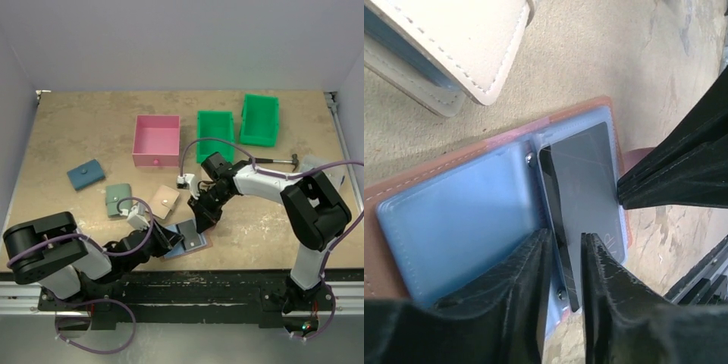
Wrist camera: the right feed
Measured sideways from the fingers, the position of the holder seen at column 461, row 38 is 1.0 in to the left.
